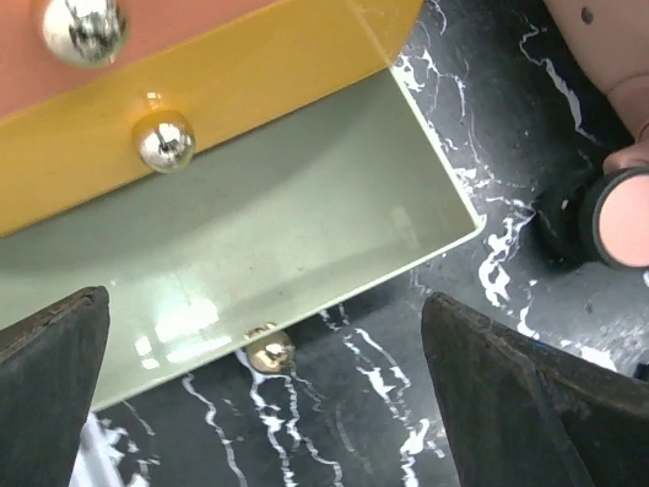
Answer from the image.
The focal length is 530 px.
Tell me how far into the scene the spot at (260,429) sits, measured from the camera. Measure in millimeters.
305 millimeters, roughly.

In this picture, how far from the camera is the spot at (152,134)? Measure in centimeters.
Looks like 18.2 centimeters.

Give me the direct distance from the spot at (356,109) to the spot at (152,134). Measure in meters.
Estimated: 0.119 meters.

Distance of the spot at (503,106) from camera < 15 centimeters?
No

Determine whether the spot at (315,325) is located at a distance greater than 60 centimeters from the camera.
No

